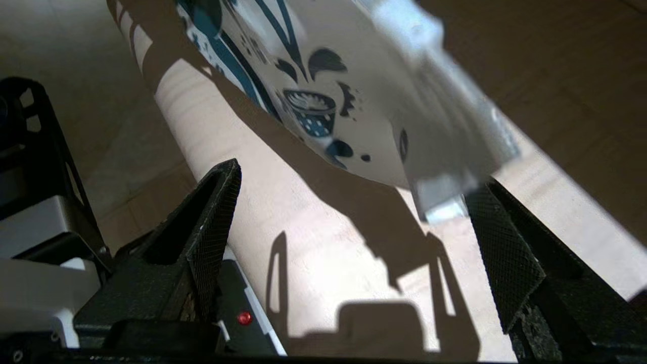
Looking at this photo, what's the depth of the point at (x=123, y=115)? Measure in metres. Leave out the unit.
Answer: 1.214
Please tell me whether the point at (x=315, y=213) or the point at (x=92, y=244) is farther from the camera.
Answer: point at (x=92, y=244)
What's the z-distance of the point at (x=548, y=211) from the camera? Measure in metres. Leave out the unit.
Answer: 0.201
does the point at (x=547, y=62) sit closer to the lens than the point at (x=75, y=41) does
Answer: yep
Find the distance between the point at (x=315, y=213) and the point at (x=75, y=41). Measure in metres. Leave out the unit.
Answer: 1.702
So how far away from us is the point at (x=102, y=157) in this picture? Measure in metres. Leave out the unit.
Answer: 1.157
